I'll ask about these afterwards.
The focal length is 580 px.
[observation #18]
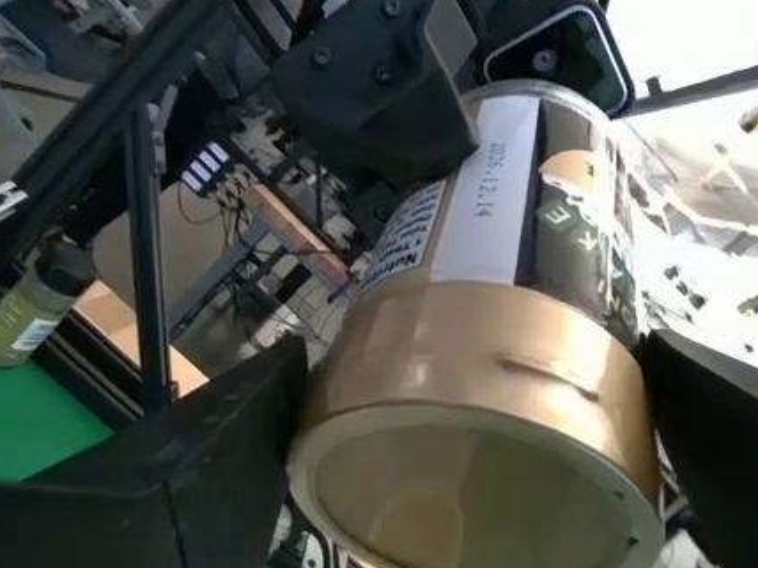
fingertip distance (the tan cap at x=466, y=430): 2.9 centimetres.
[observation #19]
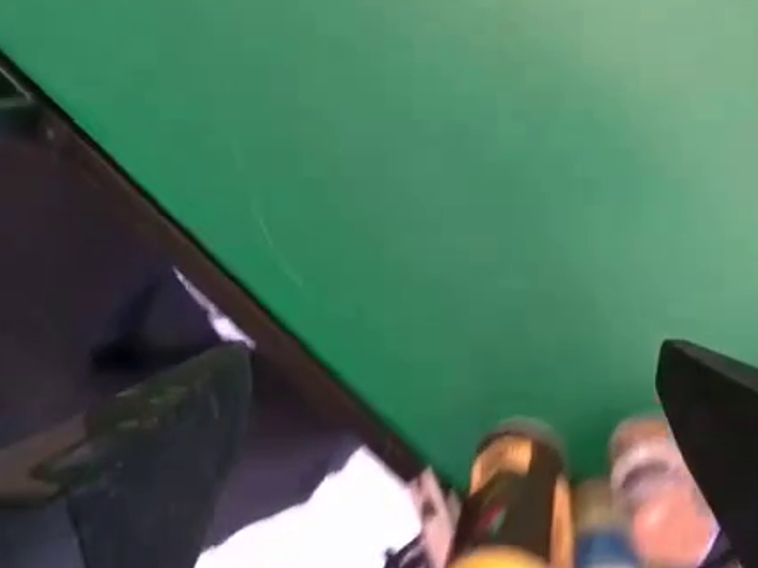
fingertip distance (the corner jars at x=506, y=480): 15.9 centimetres.
